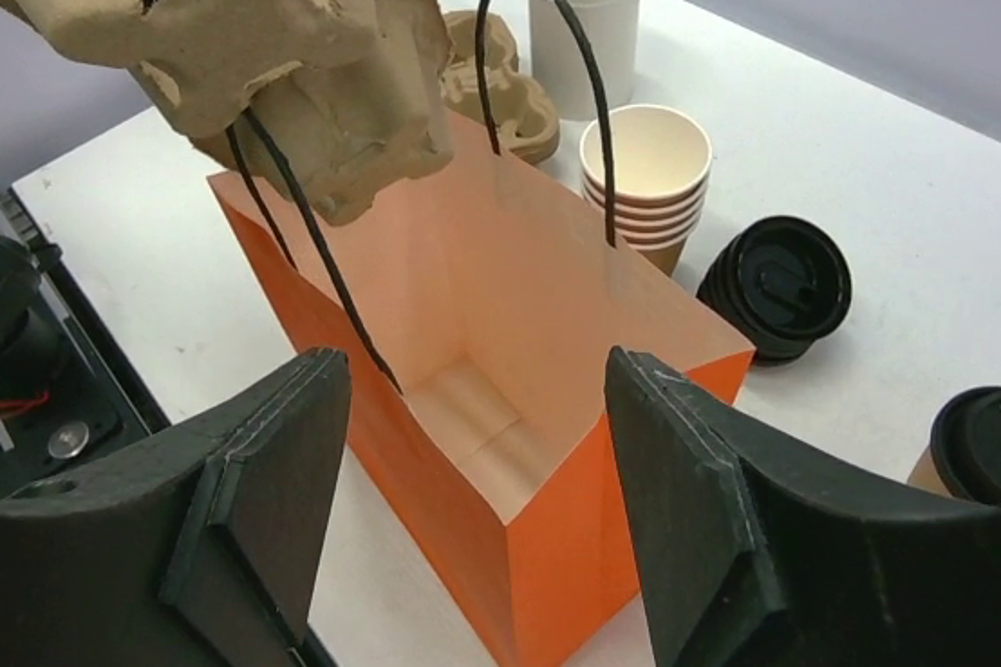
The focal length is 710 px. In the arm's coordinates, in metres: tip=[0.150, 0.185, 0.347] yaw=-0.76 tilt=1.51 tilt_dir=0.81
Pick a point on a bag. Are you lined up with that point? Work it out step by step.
Bag: pixel (495, 299)
Going straight down, the gripper lands at: (527, 617)
Gap right in the picture ≈ -0.009 m
Gap up in the picture ≈ 0.161 m
Picture right, in the arm's axes = (cos(yaw), sin(yaw)) = (cos(-0.76), sin(-0.76)) = (0.725, -0.689)
Picture up, in the arm's axes = (-sin(yaw), cos(yaw)) = (0.689, 0.725)
Move = gap right × picture right + gap up × picture up = -0.009 × (0.725, -0.689) + 0.161 × (0.689, 0.725) = (0.104, 0.123) m
New position = tip + move = (0.150, 0.185) + (0.104, 0.123) = (0.254, 0.308) m
Distance to move = √(0.104² + 0.123²) = 0.161 m
Lined up (within 0.02 m)? 0.161 ≥ 0.02, so no
